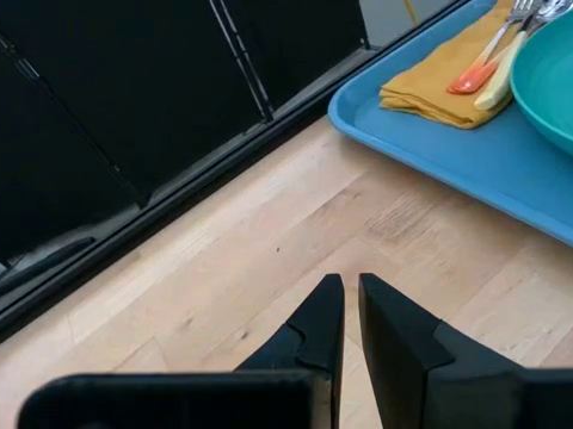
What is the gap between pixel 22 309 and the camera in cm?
34.8

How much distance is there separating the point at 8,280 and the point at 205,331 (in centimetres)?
233.5

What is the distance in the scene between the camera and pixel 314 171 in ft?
1.17

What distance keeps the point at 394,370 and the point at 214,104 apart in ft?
7.18

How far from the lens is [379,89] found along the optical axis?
0.40 m

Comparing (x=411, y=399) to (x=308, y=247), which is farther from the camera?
(x=308, y=247)

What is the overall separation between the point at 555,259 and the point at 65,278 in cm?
38.3

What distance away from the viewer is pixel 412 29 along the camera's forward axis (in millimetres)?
447

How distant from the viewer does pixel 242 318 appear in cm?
26.8

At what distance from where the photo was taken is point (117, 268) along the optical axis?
1.188 feet

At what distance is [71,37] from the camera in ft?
5.58

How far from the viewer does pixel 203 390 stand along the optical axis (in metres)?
0.04

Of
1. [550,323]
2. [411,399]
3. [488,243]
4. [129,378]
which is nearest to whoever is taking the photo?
[129,378]

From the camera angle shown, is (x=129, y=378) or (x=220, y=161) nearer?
(x=129, y=378)

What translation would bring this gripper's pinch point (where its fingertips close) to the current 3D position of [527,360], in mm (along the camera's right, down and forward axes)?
(103, 52, 75)

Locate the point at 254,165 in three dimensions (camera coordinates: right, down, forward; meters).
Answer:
(-0.032, -0.051, 0.399)

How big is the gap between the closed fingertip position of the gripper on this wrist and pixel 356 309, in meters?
0.14

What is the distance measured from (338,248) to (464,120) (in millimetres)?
156

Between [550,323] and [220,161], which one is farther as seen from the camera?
[220,161]

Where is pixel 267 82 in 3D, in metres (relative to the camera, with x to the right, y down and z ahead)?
(-0.103, -0.752, 2.222)

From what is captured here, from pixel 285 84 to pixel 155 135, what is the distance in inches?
31.34

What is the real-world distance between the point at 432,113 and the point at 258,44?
6.408 feet

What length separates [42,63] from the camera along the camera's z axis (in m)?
1.71

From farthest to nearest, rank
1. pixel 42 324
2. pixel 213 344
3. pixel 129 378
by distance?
1. pixel 42 324
2. pixel 213 344
3. pixel 129 378

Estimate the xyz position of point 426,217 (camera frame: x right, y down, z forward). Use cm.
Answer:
(10.0, 0.2, 27.0)

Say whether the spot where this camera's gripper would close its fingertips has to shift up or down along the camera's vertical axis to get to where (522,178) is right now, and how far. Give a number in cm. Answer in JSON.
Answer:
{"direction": "up", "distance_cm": 4.6}

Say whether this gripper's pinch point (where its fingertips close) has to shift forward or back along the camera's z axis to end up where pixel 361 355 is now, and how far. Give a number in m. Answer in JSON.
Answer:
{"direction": "forward", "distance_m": 0.110}
